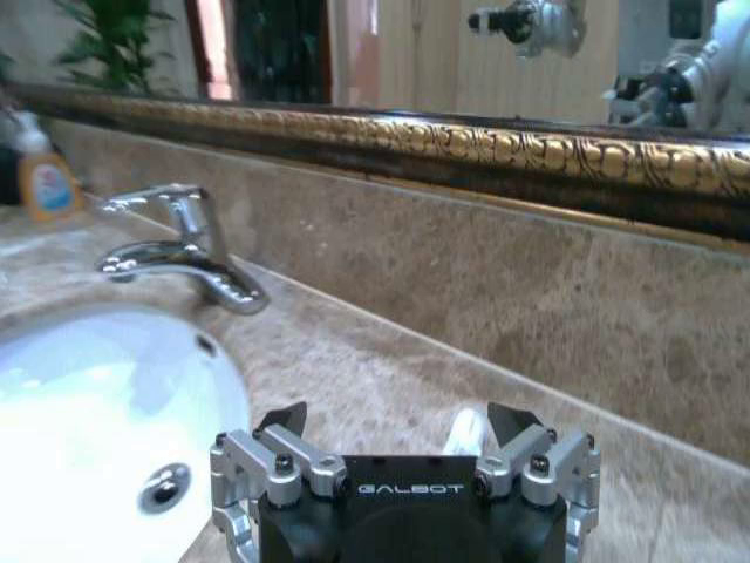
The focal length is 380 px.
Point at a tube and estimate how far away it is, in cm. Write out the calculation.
Location: (466, 431)
Edge pixels: (451, 428), (487, 440)
Size in the image = sqrt((487 - 451)^2 + (440 - 428)^2) = 38 px
Actual size ≈ 3.1 cm
Distance from the camera = focal length * actual size / size in the image = 380 * 3.1 / 38 = 31.0 cm
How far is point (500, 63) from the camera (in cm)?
175.7
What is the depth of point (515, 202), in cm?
32.7
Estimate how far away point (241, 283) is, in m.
0.499
